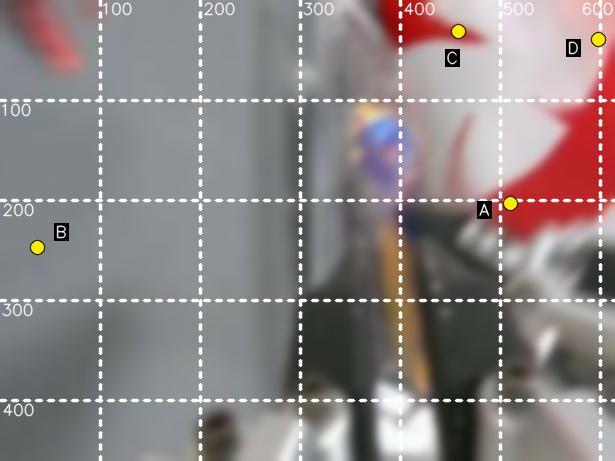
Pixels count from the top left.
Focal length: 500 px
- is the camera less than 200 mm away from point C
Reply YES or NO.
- NO
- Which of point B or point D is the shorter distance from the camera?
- Point B is closest.
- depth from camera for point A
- That's 337 mm.
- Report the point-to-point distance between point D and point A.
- Straight line: 98 mm.
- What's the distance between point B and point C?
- Roughly 349 mm.
